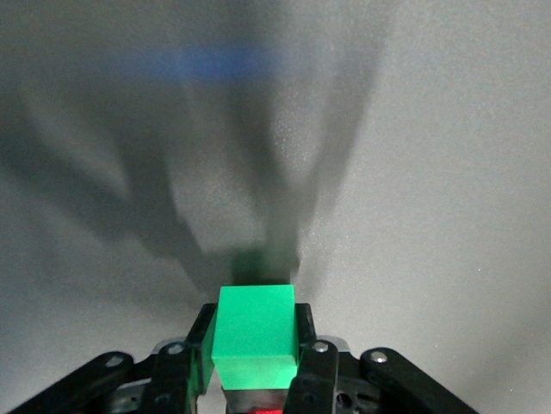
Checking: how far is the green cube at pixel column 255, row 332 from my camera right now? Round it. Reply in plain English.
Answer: The estimated depth of the green cube at pixel column 255, row 332 from the camera is 13 centimeters.
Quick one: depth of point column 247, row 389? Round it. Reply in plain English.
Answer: Relative to the camera, point column 247, row 389 sits at a depth of 15 centimeters.
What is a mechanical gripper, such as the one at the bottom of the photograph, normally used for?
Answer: It is normally used for grasping and moving objects.
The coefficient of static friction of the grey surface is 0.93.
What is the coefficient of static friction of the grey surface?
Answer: 0.93
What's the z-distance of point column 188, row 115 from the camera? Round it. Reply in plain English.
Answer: The distance between the camera and point column 188, row 115 comes out to 11 centimeters.
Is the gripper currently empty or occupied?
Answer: Occupied
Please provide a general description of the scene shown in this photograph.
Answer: A black mechanical gripper at the bottom of the view holds a bright green block between its fingers. Behind it is a plain grey surface marked by several soft, dark shadows. A faint blue patch is visible on the surface near the top.
